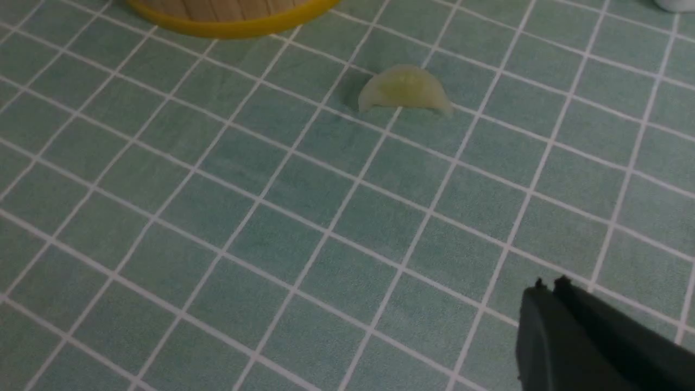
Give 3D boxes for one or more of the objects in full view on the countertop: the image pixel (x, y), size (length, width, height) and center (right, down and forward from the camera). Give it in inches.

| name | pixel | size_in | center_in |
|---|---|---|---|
| pale yellow fruit slice | [408, 86] | [2.4, 0.8, 1.0] | [1.5, -2.6, 12.7] |

